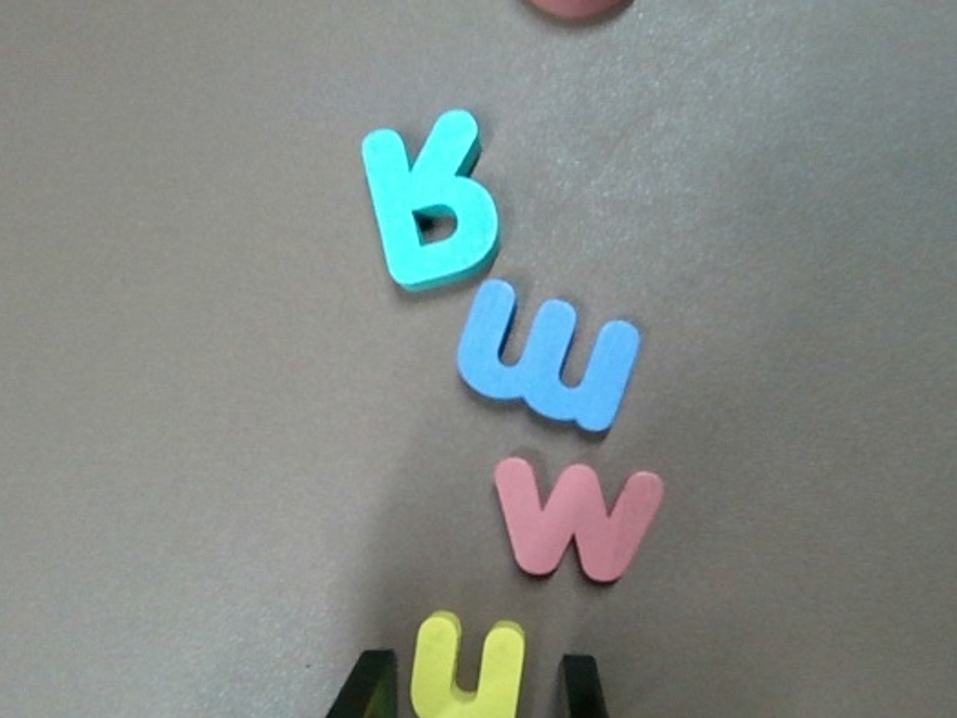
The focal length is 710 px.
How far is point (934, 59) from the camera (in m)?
0.15
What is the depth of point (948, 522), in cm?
15.3
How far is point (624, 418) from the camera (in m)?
0.16
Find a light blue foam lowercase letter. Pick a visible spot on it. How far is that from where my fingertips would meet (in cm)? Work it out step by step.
Where the fingertips would meet: at (475, 714), depth ≈ 16.4 cm
Light blue foam lowercase letter: at (434, 185), depth ≈ 15.2 cm
Ahead = object depth - fingertip depth = 15.2 - 16.4 = -1.2 cm
Right of the fingertips ≈ -0.8 cm
Down from the fingertips ≈ -11.8 cm
Straight-line distance = √(ahead² + right² + down²) = √((-1.2)² + (-0.8)² + (-11.8)²) = 11.9 cm
